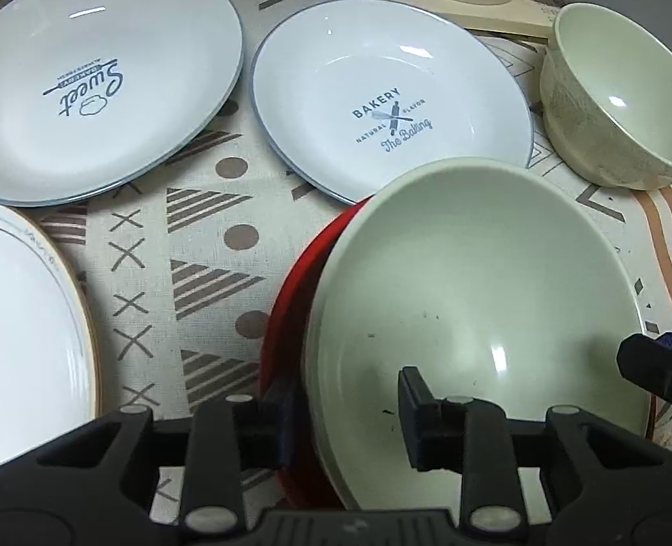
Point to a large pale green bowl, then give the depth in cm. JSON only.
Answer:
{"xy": [476, 310], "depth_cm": 20.5}

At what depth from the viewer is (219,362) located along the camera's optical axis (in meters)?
0.235

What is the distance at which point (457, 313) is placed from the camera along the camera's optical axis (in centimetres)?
20.4

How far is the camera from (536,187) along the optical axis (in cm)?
17.8

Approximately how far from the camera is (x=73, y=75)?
27.8 cm

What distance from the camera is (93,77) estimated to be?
0.918ft

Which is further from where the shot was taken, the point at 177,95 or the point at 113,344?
the point at 177,95

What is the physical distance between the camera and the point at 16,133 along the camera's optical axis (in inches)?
10.14

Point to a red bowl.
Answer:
[287, 310]

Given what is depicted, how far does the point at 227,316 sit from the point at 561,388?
0.539 ft

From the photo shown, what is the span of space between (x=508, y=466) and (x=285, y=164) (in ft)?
0.771

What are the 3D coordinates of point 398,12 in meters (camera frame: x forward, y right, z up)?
(0.311, 0.043, 0.186)

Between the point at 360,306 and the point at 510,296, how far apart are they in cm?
6.9

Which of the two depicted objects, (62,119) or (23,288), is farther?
(62,119)

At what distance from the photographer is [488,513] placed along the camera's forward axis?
0.203ft

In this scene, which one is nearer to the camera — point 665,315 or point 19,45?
point 19,45

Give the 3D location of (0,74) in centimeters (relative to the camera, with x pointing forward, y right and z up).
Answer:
(25.4, -23.0, 13.3)

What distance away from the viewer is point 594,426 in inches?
3.40

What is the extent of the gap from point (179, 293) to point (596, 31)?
1.165 feet
